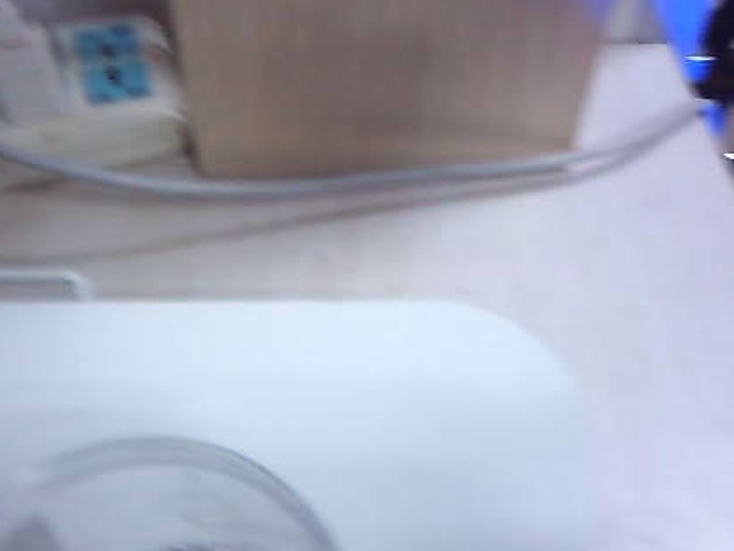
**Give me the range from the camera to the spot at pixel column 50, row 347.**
28.2 cm

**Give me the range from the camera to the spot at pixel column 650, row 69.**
50.5 cm

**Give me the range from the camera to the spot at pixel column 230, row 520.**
24.1 cm

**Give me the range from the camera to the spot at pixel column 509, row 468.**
25.7 cm

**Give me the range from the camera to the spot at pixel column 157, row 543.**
23.5 cm

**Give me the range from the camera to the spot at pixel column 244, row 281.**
38.6 cm

